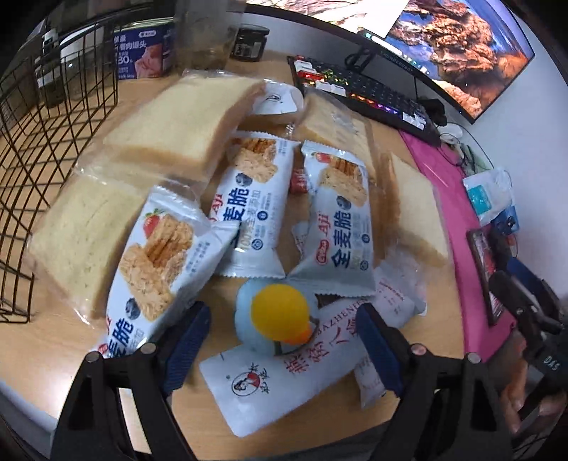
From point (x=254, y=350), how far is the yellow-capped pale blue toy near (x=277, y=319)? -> 2.6 cm
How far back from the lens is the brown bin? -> can't see any brown bin
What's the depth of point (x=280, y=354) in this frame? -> 10.5 cm
